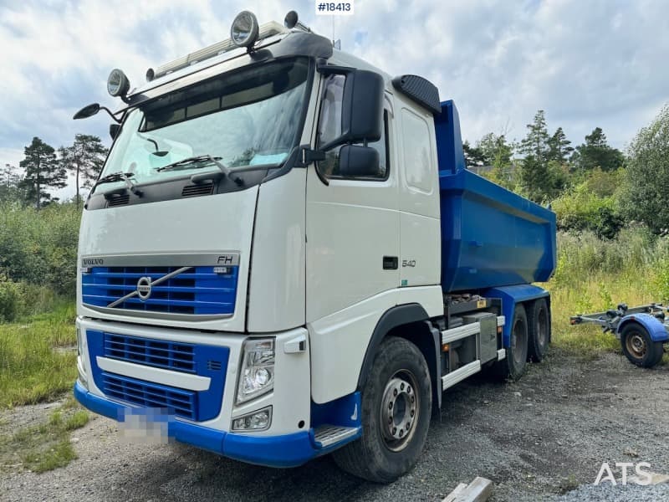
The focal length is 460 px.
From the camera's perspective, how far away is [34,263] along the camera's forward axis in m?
13.4

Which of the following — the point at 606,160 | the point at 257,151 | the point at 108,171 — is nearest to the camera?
the point at 257,151

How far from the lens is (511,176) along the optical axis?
32.2 metres

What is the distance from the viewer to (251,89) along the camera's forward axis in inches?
117

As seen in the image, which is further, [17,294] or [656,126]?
[656,126]

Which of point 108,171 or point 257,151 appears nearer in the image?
point 257,151

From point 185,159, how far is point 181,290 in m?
0.91

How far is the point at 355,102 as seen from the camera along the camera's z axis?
2.63m

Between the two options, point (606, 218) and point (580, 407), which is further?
point (606, 218)

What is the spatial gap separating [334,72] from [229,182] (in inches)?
38.0

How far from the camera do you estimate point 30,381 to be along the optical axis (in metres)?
5.67

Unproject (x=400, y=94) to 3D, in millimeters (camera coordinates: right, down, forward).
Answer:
(529, -1257, 3670)

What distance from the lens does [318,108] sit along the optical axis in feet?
9.14

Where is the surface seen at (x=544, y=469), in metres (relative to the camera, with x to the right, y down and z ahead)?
(1.61, 1.67, 3.49)

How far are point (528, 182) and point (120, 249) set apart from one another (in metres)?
39.2

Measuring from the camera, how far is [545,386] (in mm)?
5867

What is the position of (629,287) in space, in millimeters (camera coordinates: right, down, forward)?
(7643, 943, 11805)

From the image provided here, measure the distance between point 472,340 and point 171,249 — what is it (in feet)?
10.7

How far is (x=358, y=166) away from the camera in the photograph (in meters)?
2.69

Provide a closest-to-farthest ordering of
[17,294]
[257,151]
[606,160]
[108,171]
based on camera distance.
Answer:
[257,151]
[108,171]
[17,294]
[606,160]

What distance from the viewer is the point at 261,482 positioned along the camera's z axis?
10.8ft

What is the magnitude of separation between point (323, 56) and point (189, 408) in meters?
2.26

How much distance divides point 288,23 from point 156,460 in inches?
136
